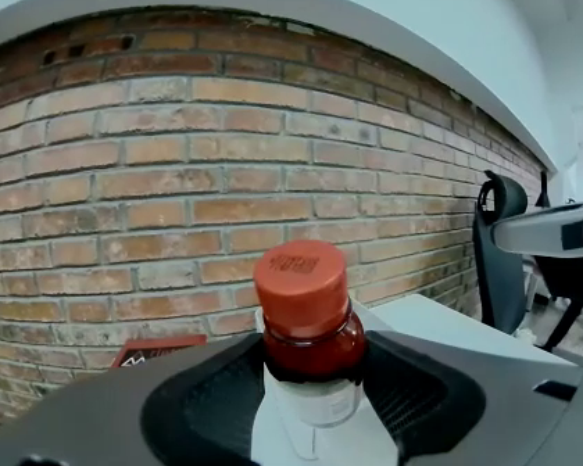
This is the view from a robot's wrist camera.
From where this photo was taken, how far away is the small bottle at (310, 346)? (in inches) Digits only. 2.7
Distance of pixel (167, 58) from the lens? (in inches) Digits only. 11.7
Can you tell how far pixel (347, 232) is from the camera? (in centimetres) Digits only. 46.8
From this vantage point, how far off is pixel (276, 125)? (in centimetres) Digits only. 38.5
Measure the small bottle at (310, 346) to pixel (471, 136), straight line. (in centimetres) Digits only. 96.0
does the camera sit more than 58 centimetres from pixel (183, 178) no
